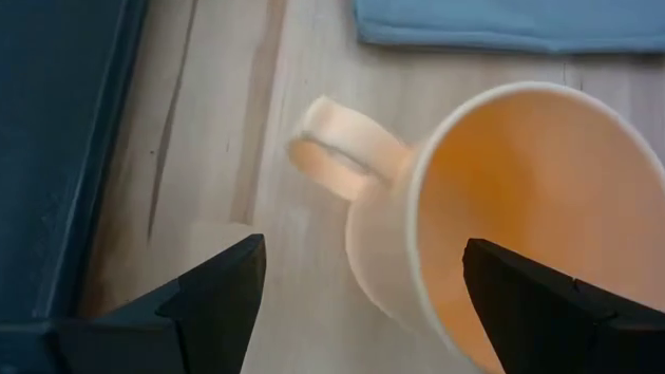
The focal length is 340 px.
[INFO] measured depth of the point at 347,69 (millimetres): 197
[INFO] camera-to-point at 146,231 distance (millimetres): 169
[INFO] Distance (the point at 347,69, the point at 489,251) (millimetres): 140
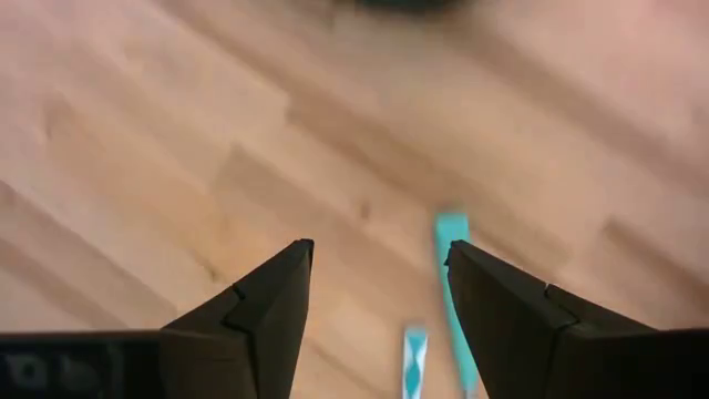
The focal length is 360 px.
[INFO] measured depth of the point at 105,89 (millimetres): 236
[INFO] camera-to-point at 510,282 distance (millimetres): 76
[INFO] Distance (the point at 510,282, the point at 232,235) (millimetres): 205
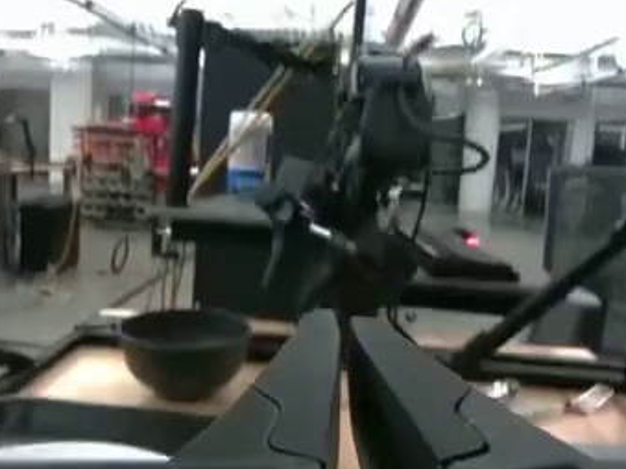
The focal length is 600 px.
[INFO] measured depth of the point at 296,69 (millimetres): 1454
[INFO] camera-to-point at 279,4 distance (millimetres): 4687
[INFO] Distance (the point at 296,69, the point at 89,390) (millimetres): 995
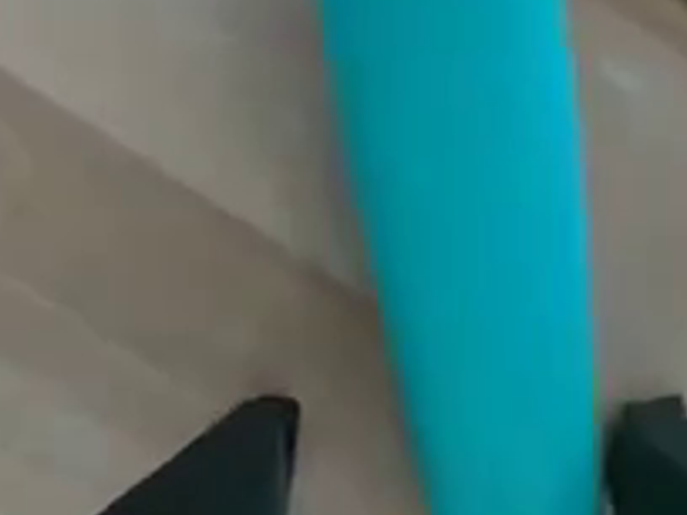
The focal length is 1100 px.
[INFO] measured depth of the point at 493,126 (millimetres): 83
[INFO] camera-to-point at 267,85 distance (millimetres): 94
[INFO] Distance (the point at 560,18, the point at 493,126) (millimetres): 10
